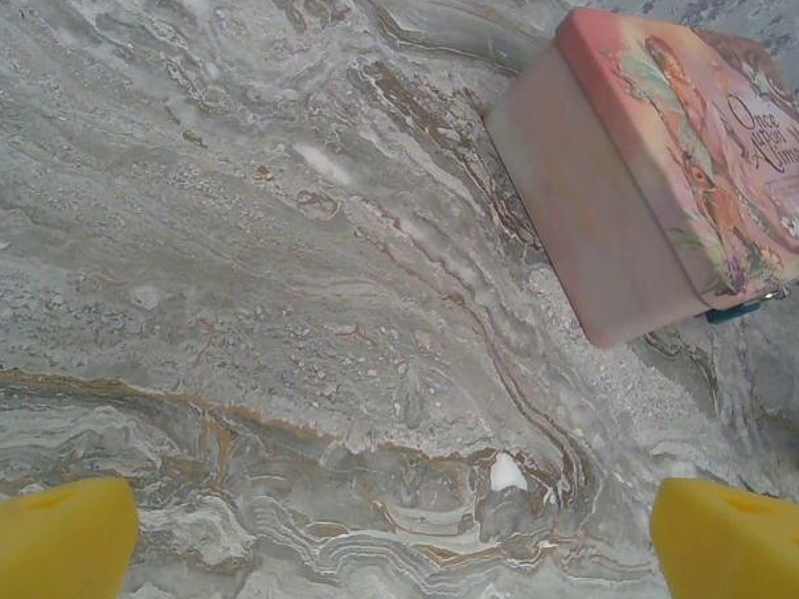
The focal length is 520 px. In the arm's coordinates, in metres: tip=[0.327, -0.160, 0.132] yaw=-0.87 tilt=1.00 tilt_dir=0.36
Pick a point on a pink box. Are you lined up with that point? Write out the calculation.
Pink box: pixel (647, 140)
Where the gripper would land if lowered straight down: (241, 540)
Gap right in the image ≈ 0.157 m
Gap up in the image ≈ 0.183 m
Image right, in the arm's axes = (cos(yaw), sin(yaw)) = (cos(-0.87), sin(-0.87)) = (0.645, -0.764)
Image up, in the arm's axes = (-sin(yaw), cos(yaw)) = (0.764, 0.645)
Move = gap right · image right + gap up · image up = 0.157 · (0.645, -0.764) + 0.183 · (0.764, 0.645) = (0.241, -0.002) m
Target = tip + move = (0.327, -0.160) + (0.241, -0.002) = (0.568, -0.162) m
Length of the move = √(0.241² + (-0.002)²) = 0.241 m
Lined up (within 0.02 m)? 0.241 ≥ 0.02, so no
